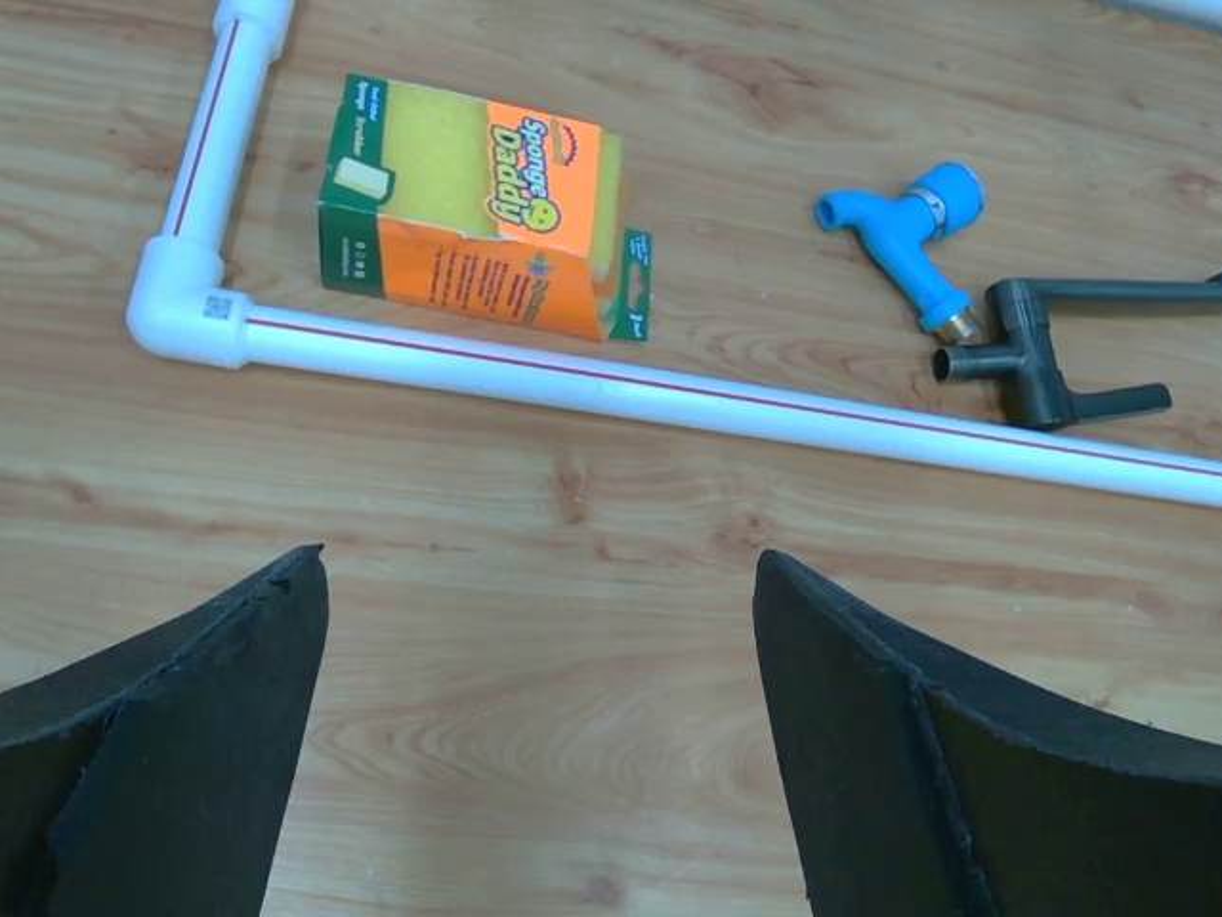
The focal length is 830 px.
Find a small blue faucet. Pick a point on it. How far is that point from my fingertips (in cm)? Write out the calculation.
Where the fingertips would meet: pixel (539, 563), depth ≈ 14.9 cm
Small blue faucet: pixel (934, 211), depth ≈ 45.1 cm
Ahead = object depth − fingertip depth = 45.1 − 14.9 = 30.2 cm
Right of the fingertips ≈ 21.4 cm
Down from the fingertips ≈ -15.8 cm
Total distance = √(ahead² + right² + down²) = √(30.2² + 21.4² + (-15.8)²) = 40.2 cm
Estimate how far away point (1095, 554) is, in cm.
43.6
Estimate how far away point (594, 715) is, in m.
0.356
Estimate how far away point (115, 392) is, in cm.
35.7
